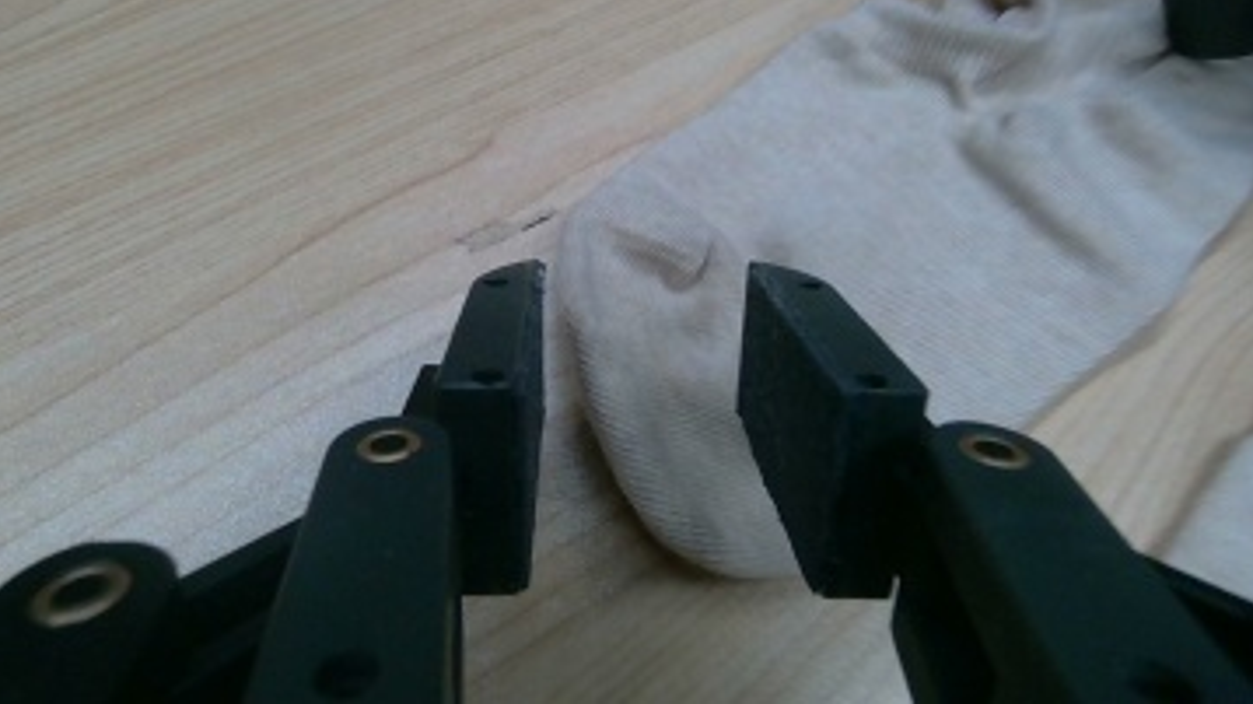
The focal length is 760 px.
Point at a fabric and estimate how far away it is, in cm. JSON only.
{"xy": [974, 155], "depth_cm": 15.2}
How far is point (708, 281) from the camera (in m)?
0.118
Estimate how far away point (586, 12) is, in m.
0.169
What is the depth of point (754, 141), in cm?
15.1
